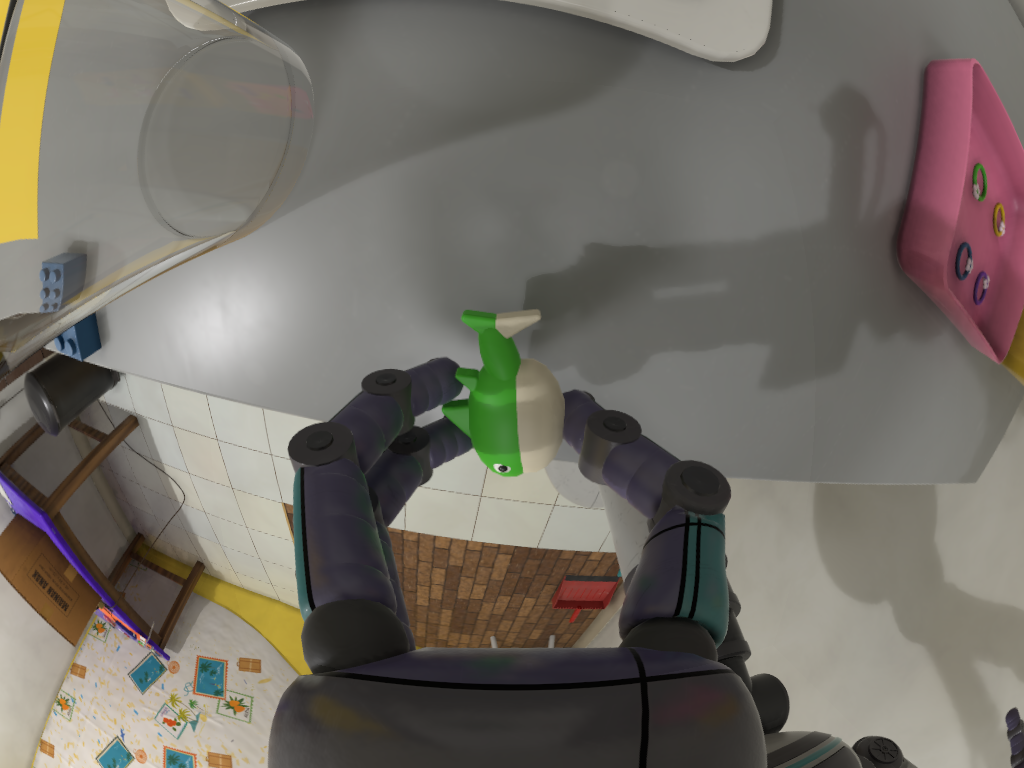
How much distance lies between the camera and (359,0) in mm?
64

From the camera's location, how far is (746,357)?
0.120m

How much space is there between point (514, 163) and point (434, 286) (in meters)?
0.041

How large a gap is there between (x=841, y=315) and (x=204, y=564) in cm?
251.7

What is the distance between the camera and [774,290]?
10.8 centimetres

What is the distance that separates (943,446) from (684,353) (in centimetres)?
27.7

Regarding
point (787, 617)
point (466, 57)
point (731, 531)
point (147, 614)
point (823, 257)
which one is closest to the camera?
point (466, 57)

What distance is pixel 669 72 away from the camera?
0.077 meters

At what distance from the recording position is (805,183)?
89mm

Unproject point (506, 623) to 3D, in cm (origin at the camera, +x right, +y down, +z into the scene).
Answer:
(-2.6, 115.1, 161.3)

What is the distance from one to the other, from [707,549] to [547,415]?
0.044 metres

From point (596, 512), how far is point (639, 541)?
79.4 centimetres

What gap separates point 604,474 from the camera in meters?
0.076

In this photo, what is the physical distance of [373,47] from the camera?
72 millimetres

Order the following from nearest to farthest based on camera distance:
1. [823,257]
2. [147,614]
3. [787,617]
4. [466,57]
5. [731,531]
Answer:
1. [466,57]
2. [823,257]
3. [787,617]
4. [731,531]
5. [147,614]

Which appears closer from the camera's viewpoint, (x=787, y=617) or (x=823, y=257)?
(x=823, y=257)

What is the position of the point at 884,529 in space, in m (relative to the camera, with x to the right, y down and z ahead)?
(0.693, 0.271, 0.442)

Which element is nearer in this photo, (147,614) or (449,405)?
(449,405)

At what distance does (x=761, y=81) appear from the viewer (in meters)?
0.075

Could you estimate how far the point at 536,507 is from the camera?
3.962 feet

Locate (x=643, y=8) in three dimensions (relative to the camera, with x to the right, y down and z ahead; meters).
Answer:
(0.031, -0.087, 0.056)

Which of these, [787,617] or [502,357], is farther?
[787,617]

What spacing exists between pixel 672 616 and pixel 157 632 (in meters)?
2.494
